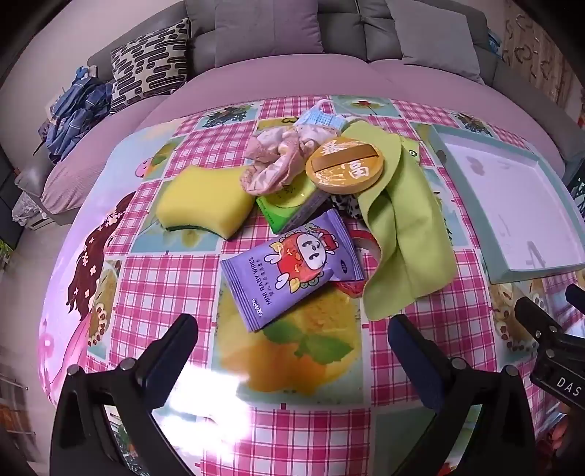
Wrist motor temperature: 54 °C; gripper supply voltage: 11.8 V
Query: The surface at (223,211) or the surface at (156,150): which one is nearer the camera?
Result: the surface at (223,211)
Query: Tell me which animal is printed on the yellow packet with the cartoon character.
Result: The packet with the cartoon character is purple, not yellow, and the character looks like a red and white cow.
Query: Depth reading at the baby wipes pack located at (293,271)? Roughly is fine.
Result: about 0.16 meters
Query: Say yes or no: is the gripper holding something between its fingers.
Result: No, it's empty.
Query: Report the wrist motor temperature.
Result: The wrist motor temperature is 54 °C.
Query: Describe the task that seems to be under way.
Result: The gripper seems to be about to pick up or sort items from a pile on the table.
